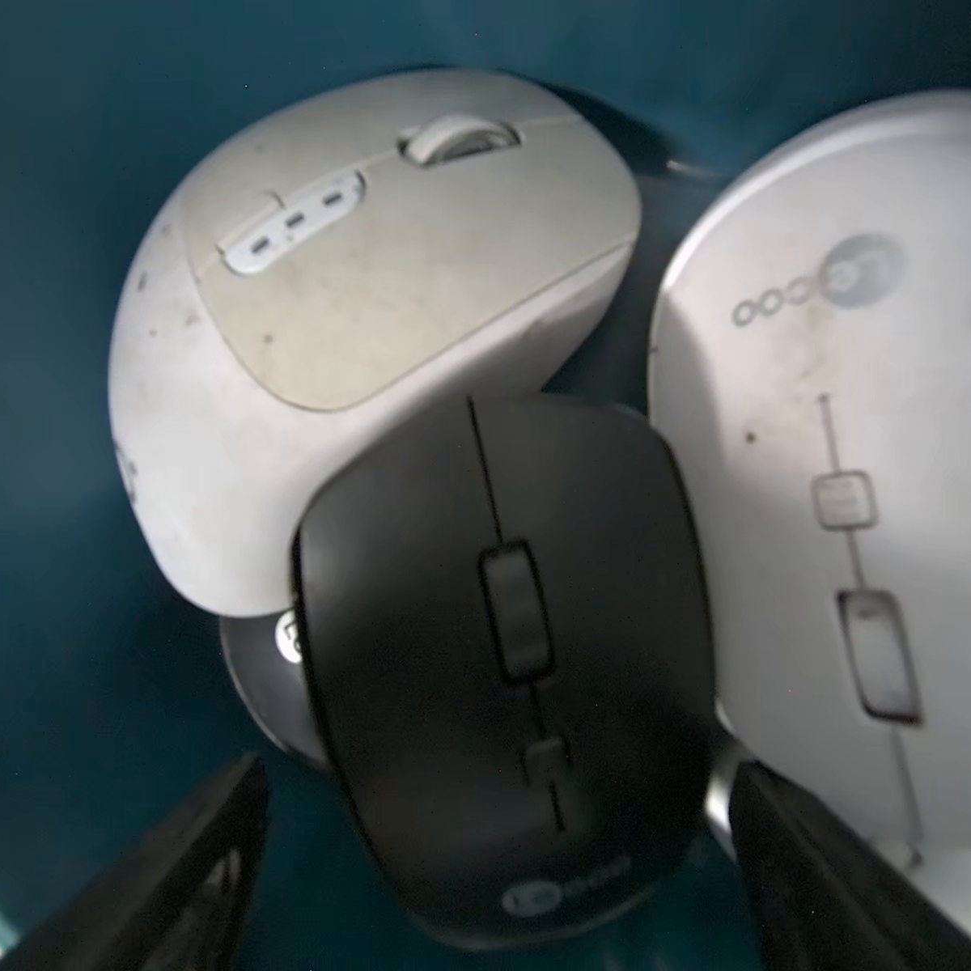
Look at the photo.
**Does the cream mouse at column 357, row 320 lie on the left-hand or right-hand side of the gripper?**
Left.

**Does the white mouse at column 926, row 504 lie on the left-hand or right-hand side of the gripper?**
Right.

**Up or down from the gripper's aim in the wrist cam: how far to the cream mouse at column 357, row 320 (centimeters)?**
Up by 7.2 cm.

**Along the viewing direction, how far away is the white mouse at column 926, row 504 (centimeters)?**
6.8 cm.

